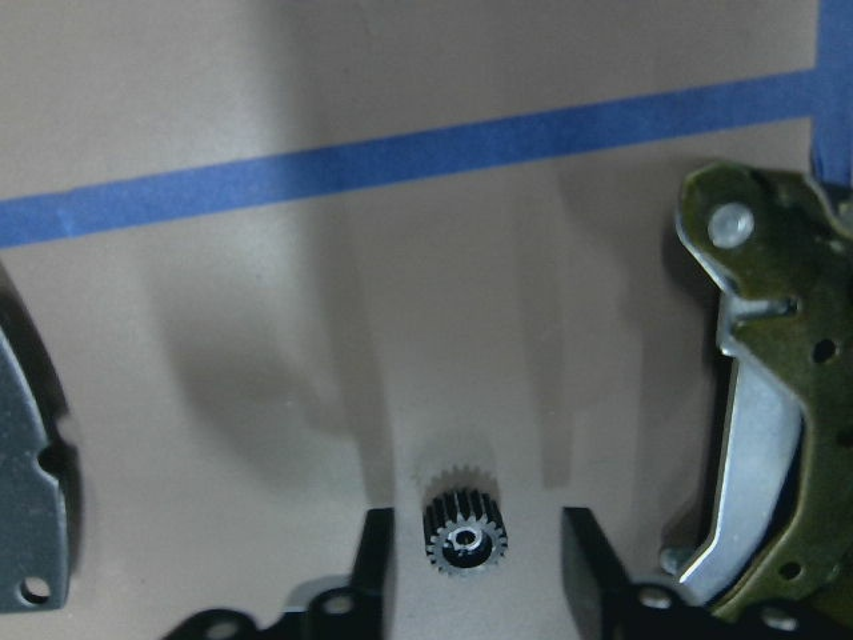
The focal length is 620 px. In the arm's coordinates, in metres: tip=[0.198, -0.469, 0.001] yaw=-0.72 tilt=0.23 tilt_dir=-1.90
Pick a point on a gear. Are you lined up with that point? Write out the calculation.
Gear: at (463, 523)
Going straight down, the gripper lands at: (476, 539)
Gap right in the picture ~ -0.003 m
Gap up in the picture ~ 0.005 m
Picture right, in the arm's axes = (cos(yaw), sin(yaw)) = (cos(-0.72), sin(-0.72)) = (0.752, -0.659)
Picture up, in the arm's axes = (-sin(yaw), cos(yaw)) = (0.659, 0.752)
Move = gap right * picture right + gap up * picture up = -0.003 * (0.752, -0.659) + 0.005 * (0.659, 0.752) = (0.001, 0.006) m
Goal = tip + move = (0.198, -0.469) + (0.001, 0.006) = (0.199, -0.463) m
Distance to move = sqrt(0.001**2 + 0.006**2) = 0.006 m
Lined up (within 0.02 m)? 0.006 < 0.02, so yes
